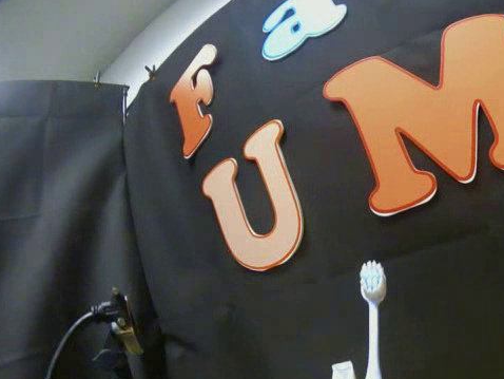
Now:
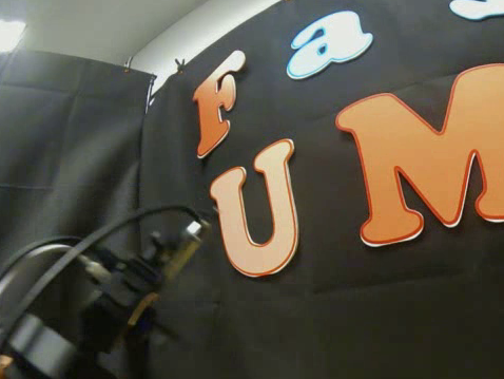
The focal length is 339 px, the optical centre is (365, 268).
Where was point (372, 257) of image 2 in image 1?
[386, 227]
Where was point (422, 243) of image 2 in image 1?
[437, 205]
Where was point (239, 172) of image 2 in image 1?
[230, 164]
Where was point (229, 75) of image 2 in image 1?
[202, 70]
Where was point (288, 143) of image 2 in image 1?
[276, 124]
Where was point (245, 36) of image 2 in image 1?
[212, 30]
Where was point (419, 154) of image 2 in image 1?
[419, 112]
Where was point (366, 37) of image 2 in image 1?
[339, 8]
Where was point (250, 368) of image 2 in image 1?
[275, 367]
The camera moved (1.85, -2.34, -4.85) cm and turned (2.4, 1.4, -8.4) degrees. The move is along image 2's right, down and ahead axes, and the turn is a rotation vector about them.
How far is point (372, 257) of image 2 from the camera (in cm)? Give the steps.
Same point in image 1: (386, 227)
Lens distortion: too large to triangulate
Estimated depth ≈ 59.5 cm
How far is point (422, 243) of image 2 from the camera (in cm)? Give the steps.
Same point in image 1: (437, 205)
Lens distortion: too large to triangulate
Estimated depth ≈ 55.0 cm
